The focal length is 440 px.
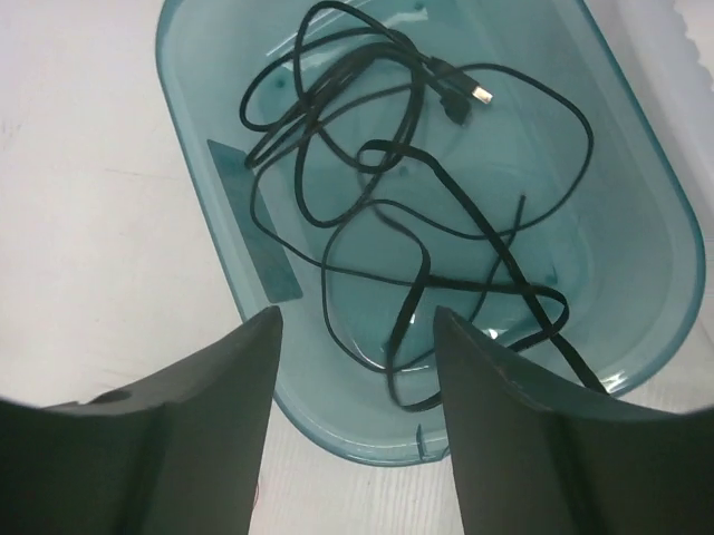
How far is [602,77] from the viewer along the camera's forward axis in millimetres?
242

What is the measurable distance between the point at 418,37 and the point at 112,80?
0.301 metres

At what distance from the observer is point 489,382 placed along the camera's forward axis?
0.089 meters

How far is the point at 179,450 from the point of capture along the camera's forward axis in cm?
6.8

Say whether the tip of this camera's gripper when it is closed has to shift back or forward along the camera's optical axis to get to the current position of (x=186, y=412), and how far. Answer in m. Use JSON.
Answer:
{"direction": "back", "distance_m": 0.078}

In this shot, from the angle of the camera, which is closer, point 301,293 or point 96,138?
point 301,293

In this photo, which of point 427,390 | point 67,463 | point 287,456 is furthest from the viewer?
point 287,456

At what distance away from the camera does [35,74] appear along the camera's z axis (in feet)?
1.469

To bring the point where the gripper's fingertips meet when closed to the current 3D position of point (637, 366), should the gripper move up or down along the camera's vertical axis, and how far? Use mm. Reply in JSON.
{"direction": "down", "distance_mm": 30}

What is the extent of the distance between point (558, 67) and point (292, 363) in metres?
0.252

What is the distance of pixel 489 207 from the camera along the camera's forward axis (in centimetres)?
32.0

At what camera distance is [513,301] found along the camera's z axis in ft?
1.021

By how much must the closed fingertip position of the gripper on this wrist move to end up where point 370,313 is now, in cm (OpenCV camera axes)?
(1.1, 1.4, 19.0)

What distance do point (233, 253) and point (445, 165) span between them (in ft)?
0.556

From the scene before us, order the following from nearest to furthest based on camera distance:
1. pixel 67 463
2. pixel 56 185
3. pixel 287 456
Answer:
pixel 67 463 < pixel 287 456 < pixel 56 185

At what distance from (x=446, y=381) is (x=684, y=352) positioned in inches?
9.66

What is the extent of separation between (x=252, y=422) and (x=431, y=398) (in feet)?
0.742

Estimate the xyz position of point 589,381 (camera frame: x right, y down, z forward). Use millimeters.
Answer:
(118, 55, 220)

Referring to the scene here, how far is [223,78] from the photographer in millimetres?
330

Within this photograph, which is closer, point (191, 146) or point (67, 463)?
point (67, 463)

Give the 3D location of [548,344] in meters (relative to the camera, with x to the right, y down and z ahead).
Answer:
(0.127, 0.048, 0.290)

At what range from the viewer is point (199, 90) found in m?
0.314

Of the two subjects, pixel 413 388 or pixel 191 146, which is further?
pixel 413 388

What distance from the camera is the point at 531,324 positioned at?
0.307 m

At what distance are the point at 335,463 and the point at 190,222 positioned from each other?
0.240 meters

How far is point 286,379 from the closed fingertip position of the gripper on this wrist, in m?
0.134

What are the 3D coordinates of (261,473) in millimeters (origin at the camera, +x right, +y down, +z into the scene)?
(-79, 164, 354)
